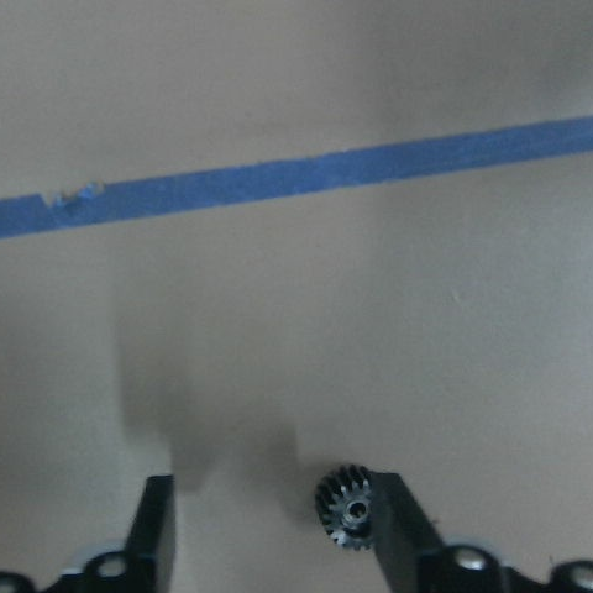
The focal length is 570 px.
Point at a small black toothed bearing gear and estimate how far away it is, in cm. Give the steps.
Pixel: (344, 494)
Edge pixels: (342, 466), (344, 548)
Size in the image = √((344 - 342)² + (548 - 466)²) = 82 px
Real size ≈ 2.3 cm
Depth = focal length · real size / size in the image = 570 · 2.3 / 82 = 16.0 cm
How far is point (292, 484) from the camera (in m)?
0.17
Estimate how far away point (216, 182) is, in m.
0.15
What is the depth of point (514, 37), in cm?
15.7
